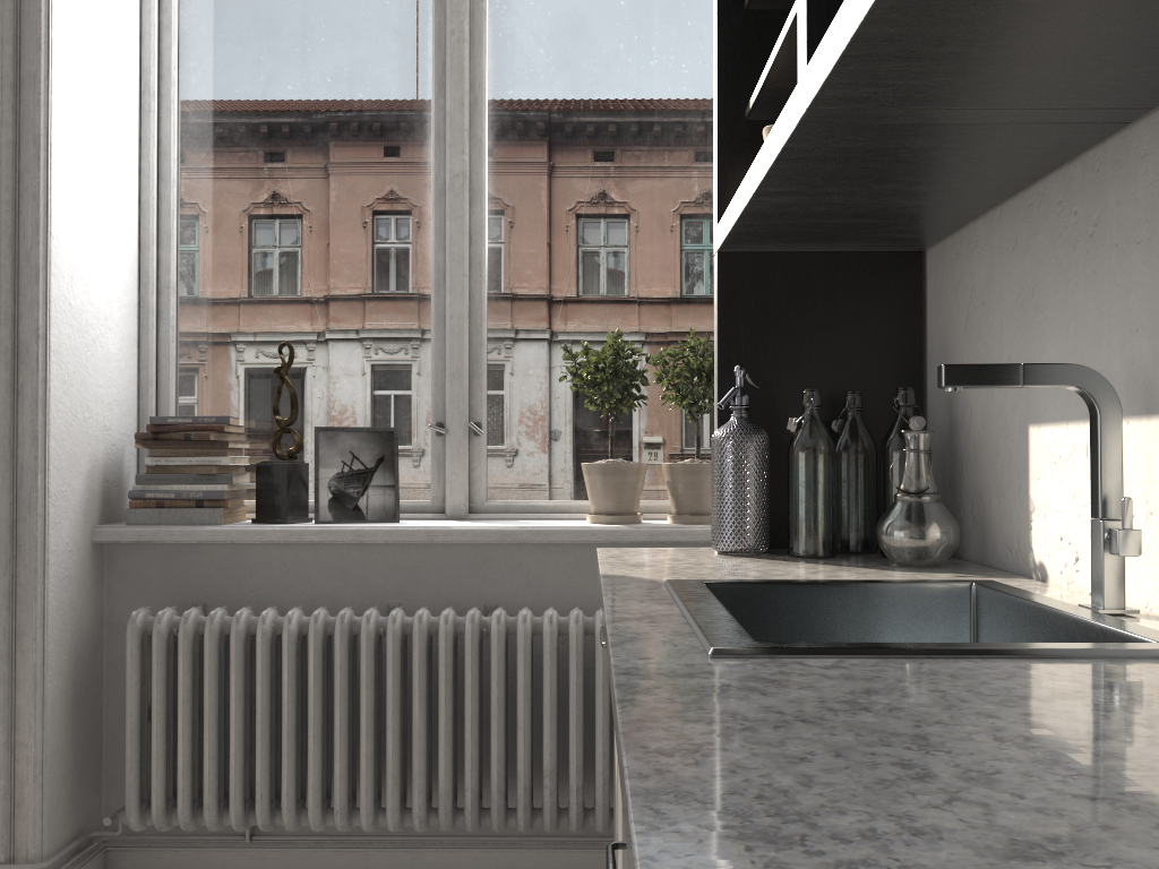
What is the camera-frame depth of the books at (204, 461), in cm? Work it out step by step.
Edges: (144, 461), (250, 460)
Actual size across the view ≈ 28.2 cm
Size in pixels = √((250 - 144)² + (461 - 460)²) = 106 px
Focal length ≈ 1000 px
Distance = focal length · actual size / size in pixels = 1000 · 28.2 / 106 = 266.0 cm
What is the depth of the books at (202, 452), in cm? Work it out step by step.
Edges: (148, 453), (245, 452)
Actual size across the view ≈ 25.9 cm
Size in pixels = √((245 - 148)² + (453 - 452)²) = 97 px
Distance = focal length · actual size / size in pixels = 1000 · 25.9 / 97 = 267.0 cm
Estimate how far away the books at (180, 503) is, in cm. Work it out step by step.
Edges: (128, 504), (245, 502)
Actual size across the view ≈ 31.0 cm
Size in pixels = √((245 - 128)² + (504 - 502)²) = 117 px
Distance = focal length · actual size / size in pixels = 1000 · 31.0 / 117 = 265.0 cm
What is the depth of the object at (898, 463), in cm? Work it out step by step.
Edges: (913, 387), (879, 523)
Actual size across the view ≈ 24.7 cm
Size in pixels = √((913 - 879)² + (523 - 387)²) = 140 px
Distance = focal length · actual size / size in pixels = 1000 · 24.7 / 140 = 176.4 cm
